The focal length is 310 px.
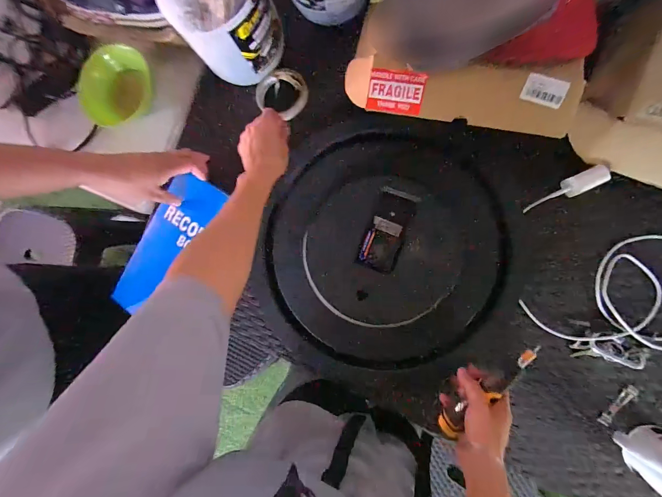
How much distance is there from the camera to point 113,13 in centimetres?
53.0

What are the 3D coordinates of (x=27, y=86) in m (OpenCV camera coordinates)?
(-0.599, -0.319, 0.609)

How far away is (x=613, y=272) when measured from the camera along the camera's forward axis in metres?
0.469

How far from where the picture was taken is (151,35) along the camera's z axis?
1.853 feet

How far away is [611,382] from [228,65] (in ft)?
2.558

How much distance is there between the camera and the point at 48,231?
3.245ft

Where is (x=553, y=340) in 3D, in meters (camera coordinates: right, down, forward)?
(0.360, 0.148, 0.499)

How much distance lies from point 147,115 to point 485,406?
77.7 cm

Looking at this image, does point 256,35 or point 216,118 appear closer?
point 256,35

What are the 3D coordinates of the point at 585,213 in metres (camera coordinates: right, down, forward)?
(0.398, -0.055, 0.484)

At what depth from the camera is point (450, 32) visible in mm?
452

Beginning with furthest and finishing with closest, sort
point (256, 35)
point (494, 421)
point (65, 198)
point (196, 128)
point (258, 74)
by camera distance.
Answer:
point (65, 198)
point (196, 128)
point (258, 74)
point (256, 35)
point (494, 421)

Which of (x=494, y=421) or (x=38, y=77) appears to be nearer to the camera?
(x=494, y=421)

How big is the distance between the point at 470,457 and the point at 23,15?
41.13 inches

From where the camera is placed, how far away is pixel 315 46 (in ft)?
1.725

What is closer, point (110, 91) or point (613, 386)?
point (613, 386)

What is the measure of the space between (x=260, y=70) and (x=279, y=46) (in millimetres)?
55

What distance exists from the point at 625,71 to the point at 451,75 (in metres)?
0.238

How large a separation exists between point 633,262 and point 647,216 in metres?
0.075

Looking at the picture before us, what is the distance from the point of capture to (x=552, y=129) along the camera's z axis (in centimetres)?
40.8

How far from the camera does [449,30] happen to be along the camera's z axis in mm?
452

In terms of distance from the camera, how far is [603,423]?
0.483 m

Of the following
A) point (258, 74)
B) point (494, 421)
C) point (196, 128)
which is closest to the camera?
point (494, 421)
